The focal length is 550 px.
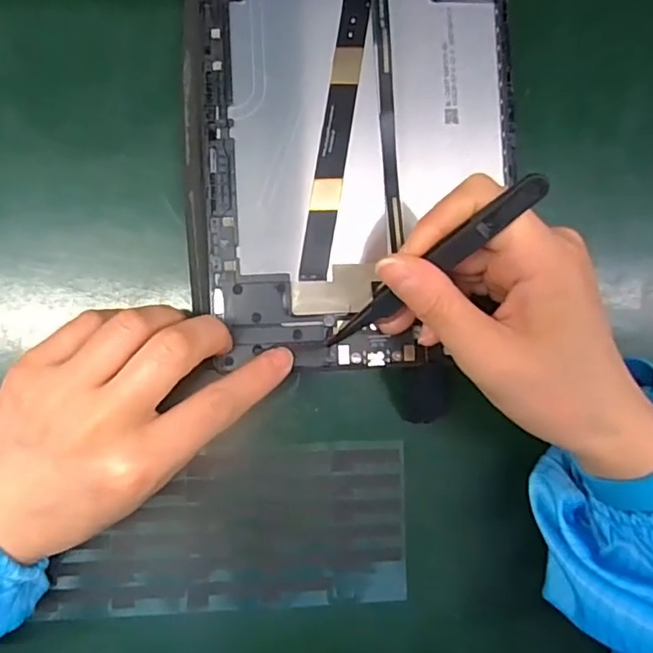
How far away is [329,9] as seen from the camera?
26.4 centimetres

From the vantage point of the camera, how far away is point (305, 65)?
26.2cm

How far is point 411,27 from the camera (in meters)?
0.269

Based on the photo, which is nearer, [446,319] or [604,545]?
[446,319]

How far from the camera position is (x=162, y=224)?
279 mm

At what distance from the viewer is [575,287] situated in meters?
0.212

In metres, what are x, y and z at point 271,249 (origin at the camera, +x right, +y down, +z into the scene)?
(-0.027, -0.037, 0.261)

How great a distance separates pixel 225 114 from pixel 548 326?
0.557ft

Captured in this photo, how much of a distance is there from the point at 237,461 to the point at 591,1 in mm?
320

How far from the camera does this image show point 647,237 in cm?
31.9

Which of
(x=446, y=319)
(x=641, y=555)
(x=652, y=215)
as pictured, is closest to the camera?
(x=446, y=319)

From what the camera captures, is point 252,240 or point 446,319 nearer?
point 446,319

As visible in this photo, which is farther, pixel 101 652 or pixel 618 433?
pixel 101 652

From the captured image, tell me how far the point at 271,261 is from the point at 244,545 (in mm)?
145

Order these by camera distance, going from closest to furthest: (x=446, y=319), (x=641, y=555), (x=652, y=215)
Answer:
(x=446, y=319) < (x=641, y=555) < (x=652, y=215)

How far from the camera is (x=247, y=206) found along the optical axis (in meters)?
0.259

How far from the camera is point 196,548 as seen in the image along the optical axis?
280 mm

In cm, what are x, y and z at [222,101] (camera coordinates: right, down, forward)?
(-5.0, -10.7, 25.6)

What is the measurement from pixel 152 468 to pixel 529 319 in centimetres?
15.3

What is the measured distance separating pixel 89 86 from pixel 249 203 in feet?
0.351

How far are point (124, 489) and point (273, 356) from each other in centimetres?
8.4

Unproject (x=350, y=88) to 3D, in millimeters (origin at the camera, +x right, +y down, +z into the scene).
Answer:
(12, -116, 266)

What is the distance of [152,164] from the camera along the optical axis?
276mm
